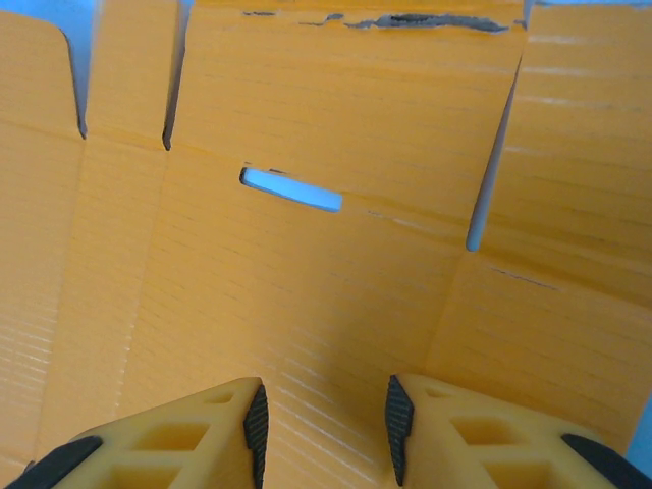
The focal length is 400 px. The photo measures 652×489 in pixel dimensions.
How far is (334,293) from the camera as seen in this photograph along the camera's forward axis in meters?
0.103

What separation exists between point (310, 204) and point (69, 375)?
0.128 meters

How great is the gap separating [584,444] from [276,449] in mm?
80

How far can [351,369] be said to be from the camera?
101mm

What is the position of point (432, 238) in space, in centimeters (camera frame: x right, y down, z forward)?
(2.4, -0.1, 9.1)

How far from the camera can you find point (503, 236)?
0.084 metres

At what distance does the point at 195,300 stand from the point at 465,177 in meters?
0.088

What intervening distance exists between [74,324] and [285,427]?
0.101 meters

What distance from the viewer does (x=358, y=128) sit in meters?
0.100

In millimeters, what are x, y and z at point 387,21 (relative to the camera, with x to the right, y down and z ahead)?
(14, -54, 96)

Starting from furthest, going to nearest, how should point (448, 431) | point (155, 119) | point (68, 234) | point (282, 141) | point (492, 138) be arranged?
point (68, 234), point (155, 119), point (282, 141), point (492, 138), point (448, 431)

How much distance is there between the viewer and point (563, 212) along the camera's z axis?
0.079 m

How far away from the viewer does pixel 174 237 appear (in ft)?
0.425

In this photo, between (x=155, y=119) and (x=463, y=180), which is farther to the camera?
(x=155, y=119)

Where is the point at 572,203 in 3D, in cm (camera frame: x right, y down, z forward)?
(4.8, -0.8, 7.8)

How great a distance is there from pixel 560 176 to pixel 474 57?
3.2 centimetres

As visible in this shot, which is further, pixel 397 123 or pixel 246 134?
pixel 246 134

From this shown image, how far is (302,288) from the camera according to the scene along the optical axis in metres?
0.107

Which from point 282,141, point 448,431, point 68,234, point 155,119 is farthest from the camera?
point 68,234

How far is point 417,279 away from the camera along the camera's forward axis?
0.093 metres

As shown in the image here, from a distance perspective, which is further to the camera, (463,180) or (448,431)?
(463,180)

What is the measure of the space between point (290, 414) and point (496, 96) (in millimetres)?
95

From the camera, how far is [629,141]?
0.242 feet
